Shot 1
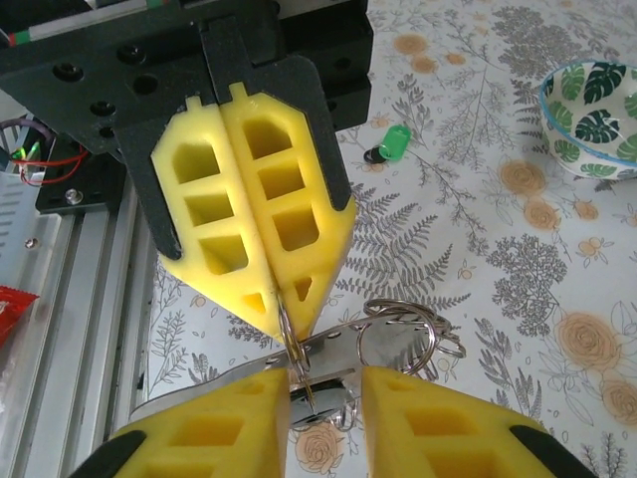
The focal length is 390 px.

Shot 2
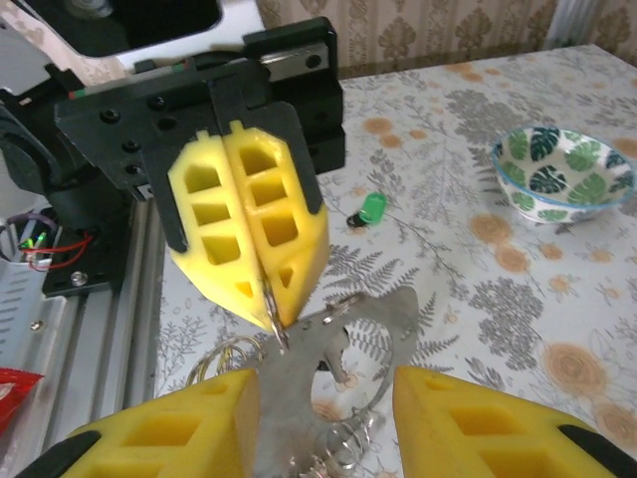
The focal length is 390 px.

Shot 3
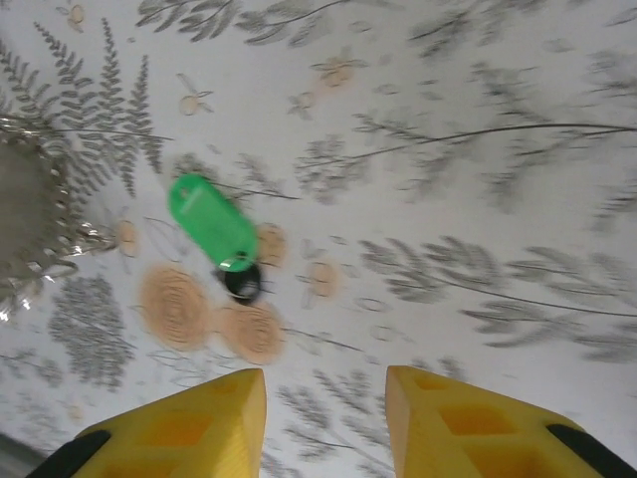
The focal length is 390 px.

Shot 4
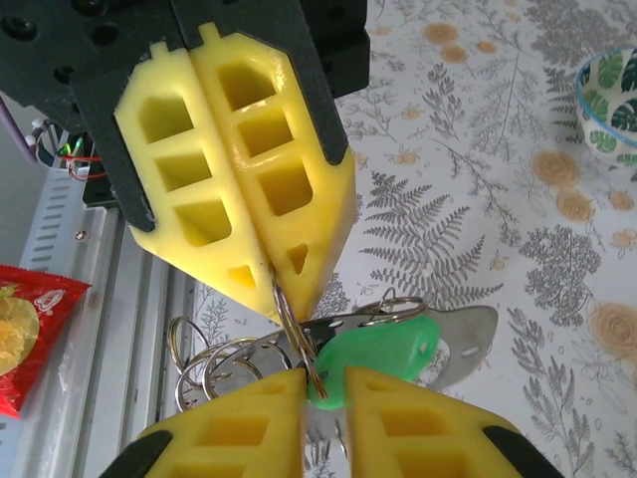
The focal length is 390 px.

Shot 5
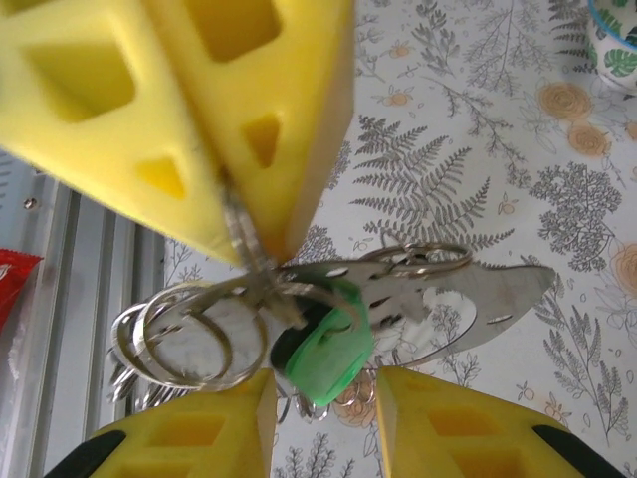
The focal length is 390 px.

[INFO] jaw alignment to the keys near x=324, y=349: Left: 0.1 cm; up: 1.0 cm
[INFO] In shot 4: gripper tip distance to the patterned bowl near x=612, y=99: 40.9 cm
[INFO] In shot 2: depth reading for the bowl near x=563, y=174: 40.7 cm
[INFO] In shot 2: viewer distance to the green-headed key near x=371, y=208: 40.2 cm
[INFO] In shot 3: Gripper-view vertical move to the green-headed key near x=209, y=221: Up
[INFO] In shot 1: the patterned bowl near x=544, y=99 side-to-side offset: Right: 18.9 cm
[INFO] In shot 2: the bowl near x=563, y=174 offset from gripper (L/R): Right: 25.7 cm
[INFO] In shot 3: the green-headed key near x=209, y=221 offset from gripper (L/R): Left: 4.6 cm
